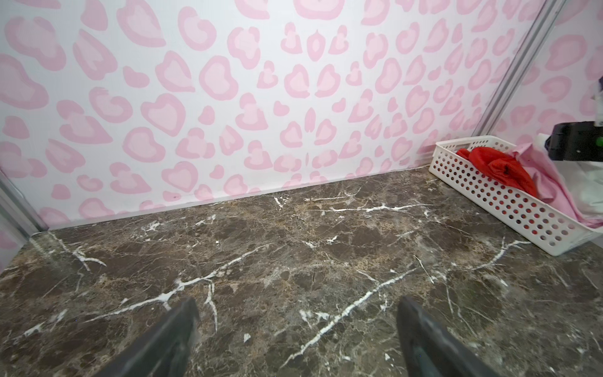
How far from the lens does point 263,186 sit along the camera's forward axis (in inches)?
22.15

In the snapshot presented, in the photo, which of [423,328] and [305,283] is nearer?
[423,328]

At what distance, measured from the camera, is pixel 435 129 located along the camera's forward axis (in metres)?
0.641

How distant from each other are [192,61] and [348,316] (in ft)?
1.553

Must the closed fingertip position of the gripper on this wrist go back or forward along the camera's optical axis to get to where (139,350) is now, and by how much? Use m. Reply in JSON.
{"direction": "back", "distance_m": 0.032}

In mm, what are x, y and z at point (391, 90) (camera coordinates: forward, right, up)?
(527, 241, 228)

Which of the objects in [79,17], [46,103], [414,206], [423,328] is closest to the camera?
[423,328]

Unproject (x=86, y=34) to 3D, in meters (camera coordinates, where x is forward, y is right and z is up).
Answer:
(0.316, -0.313, 0.216)

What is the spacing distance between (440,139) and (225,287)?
73.0 centimetres

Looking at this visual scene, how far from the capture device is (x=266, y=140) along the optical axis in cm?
49.7

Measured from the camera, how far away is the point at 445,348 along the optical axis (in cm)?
6.7

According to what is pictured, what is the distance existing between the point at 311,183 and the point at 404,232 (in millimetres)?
259

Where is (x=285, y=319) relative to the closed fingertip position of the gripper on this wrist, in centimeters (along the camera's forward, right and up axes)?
(21.5, -1.5, -13.0)

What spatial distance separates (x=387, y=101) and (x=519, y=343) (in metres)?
0.486

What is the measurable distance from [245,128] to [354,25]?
0.296m

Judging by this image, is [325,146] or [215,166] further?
[325,146]

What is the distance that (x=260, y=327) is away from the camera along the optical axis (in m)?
0.300

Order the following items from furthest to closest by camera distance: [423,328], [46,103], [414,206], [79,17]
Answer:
1. [414,206]
2. [46,103]
3. [79,17]
4. [423,328]

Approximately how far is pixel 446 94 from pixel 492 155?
0.205m

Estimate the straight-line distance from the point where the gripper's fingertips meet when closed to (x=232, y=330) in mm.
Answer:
258

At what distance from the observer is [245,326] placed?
0.300 m

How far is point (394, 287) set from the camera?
354mm

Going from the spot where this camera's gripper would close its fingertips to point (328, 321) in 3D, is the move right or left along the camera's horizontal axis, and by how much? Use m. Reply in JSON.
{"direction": "right", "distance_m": 0.050}

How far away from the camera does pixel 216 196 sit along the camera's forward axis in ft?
1.750

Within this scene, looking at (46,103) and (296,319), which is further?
(46,103)

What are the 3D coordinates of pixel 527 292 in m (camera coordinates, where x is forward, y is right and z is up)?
(0.358, 0.397, -0.167)

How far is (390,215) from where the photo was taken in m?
0.489
